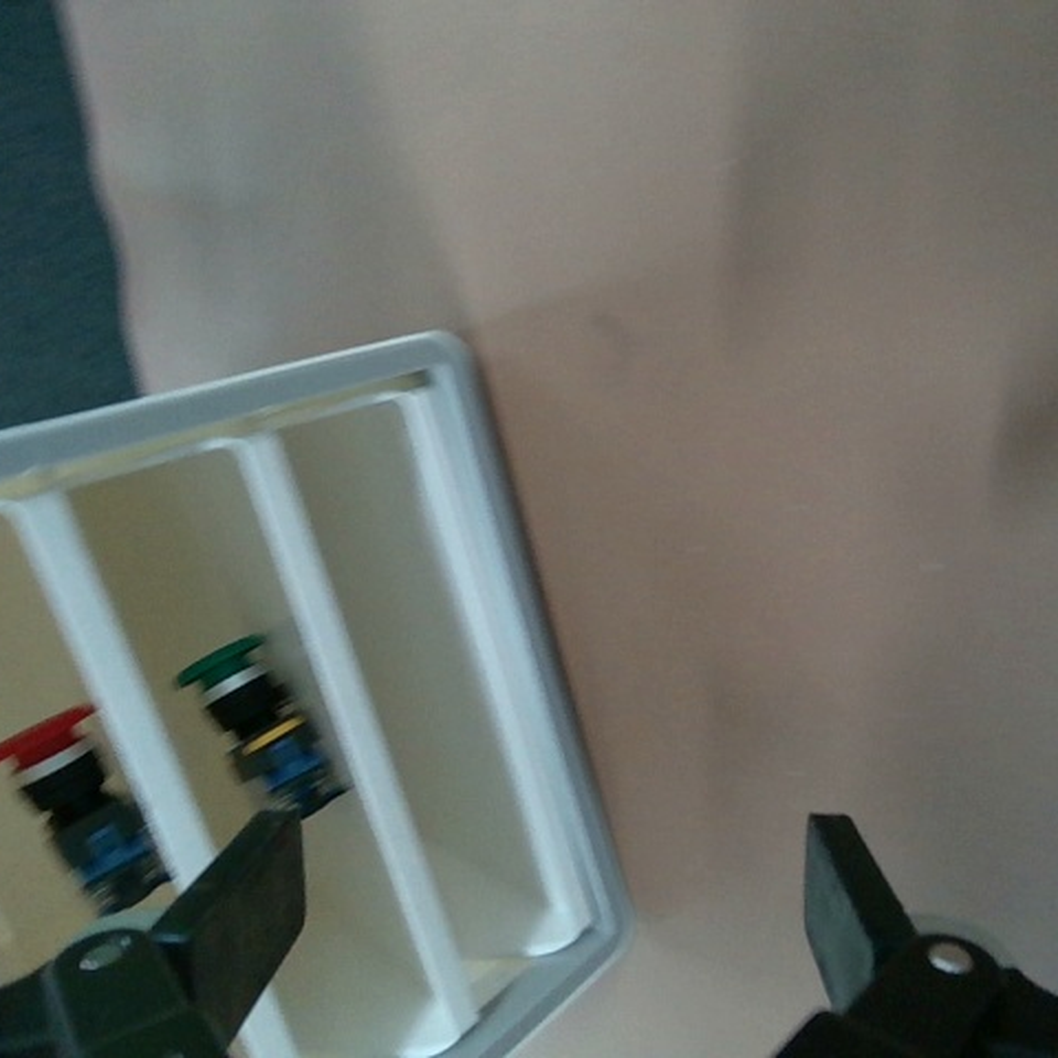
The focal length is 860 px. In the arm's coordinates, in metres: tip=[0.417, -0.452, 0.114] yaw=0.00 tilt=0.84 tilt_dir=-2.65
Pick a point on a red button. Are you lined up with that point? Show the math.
Red button: at (47, 761)
Where the gripper would land, going straight down: (871, 619)
Offset right in the image ≈ -0.232 m
Offset up in the image ≈ -0.080 m
Image right, in the arm's axes = (cos(yaw), sin(yaw)) = (cos(0.00), sin(0.00)) = (1.000, 0.000)
Image up, in the arm's axes = (-sin(yaw), cos(yaw)) = (0.000, 1.000)
Move = offset right * image right + offset up * image up = -0.232 * (1.000, 0.000) + (-0.080) * (0.000, 1.000) = (-0.232, -0.080) m
Target = tip + move = (0.417, -0.452) + (-0.232, -0.080) = (0.185, -0.532) m
Distance to move = sqrt((-0.232)^2 + (-0.080)^2) = 0.245 m
Lined up (within 0.02 m)? 0.245 >= 0.02, so no
